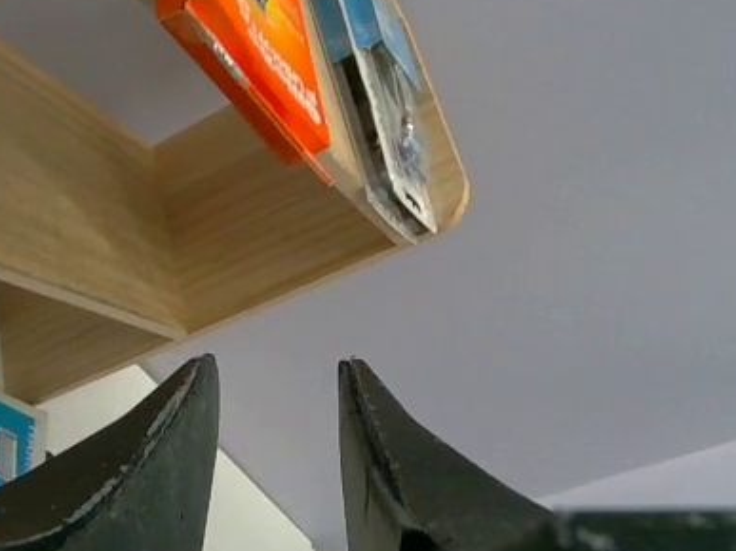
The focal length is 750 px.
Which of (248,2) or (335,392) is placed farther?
(335,392)

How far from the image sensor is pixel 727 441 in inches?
41.11

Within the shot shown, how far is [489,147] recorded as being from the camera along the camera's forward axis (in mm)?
741

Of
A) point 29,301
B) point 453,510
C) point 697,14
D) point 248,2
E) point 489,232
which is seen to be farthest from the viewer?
point 489,232

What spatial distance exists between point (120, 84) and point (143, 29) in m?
0.062

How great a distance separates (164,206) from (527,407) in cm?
55.6

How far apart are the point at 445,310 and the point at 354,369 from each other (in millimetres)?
757

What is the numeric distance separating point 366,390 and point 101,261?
482 millimetres

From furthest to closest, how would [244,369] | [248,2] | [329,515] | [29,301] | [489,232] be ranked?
[329,515]
[244,369]
[489,232]
[29,301]
[248,2]

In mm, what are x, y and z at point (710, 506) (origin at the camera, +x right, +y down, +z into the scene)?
(445, 302, 1005)

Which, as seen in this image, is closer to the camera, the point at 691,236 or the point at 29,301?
the point at 29,301

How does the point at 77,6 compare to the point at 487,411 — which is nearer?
the point at 77,6

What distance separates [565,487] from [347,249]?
0.674 m

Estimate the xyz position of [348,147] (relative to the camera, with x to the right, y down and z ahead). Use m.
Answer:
(-0.013, -0.084, 0.495)

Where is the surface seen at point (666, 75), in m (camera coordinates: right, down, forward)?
(0.267, -0.180, 0.694)

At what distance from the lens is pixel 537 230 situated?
807 millimetres

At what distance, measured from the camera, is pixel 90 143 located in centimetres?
60.5

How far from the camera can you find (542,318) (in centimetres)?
89.0

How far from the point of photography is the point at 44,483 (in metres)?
0.081

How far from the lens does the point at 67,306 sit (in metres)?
0.692

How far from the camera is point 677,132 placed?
733mm

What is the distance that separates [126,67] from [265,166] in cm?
18.1

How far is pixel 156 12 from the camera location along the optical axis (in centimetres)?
27.0
